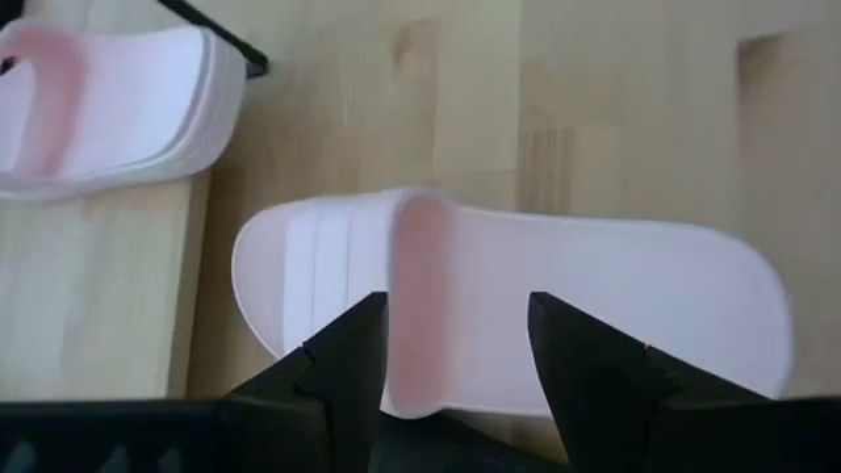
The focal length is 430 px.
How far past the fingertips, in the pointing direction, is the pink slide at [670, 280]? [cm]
3.9
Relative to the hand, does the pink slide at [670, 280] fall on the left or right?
right
